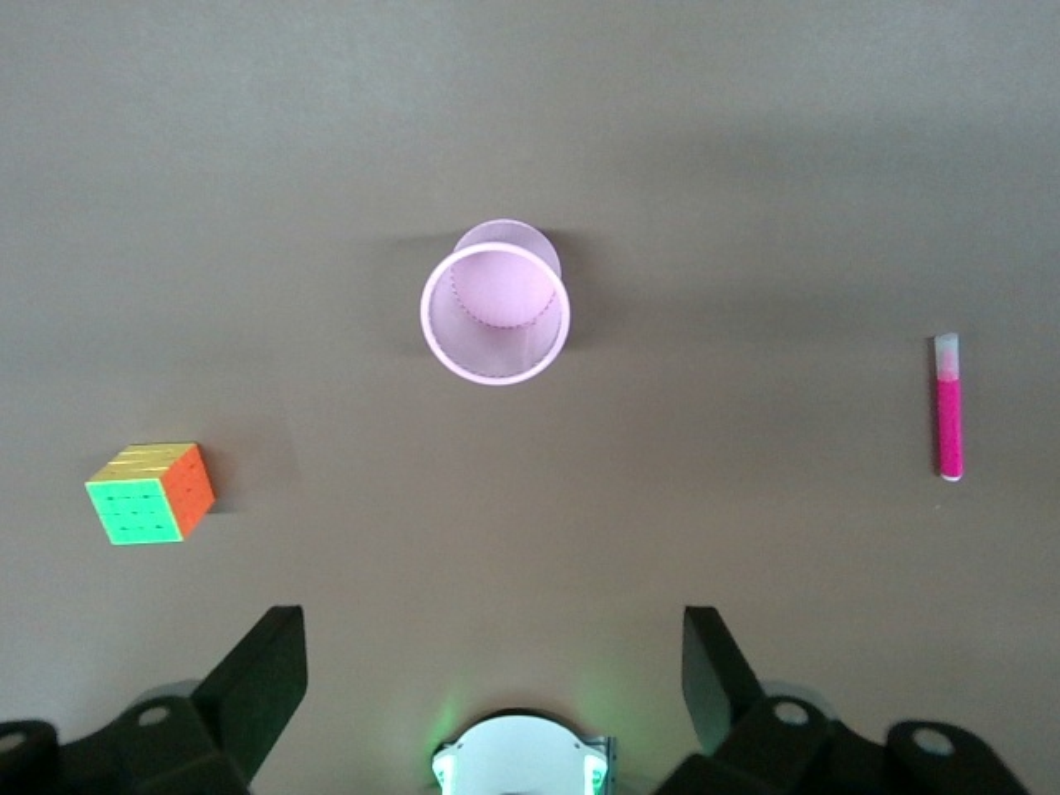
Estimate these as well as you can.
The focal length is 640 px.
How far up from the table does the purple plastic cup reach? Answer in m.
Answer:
0.098 m.
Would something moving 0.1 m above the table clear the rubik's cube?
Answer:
Yes.
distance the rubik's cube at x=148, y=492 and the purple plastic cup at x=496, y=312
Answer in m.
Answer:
0.303 m.
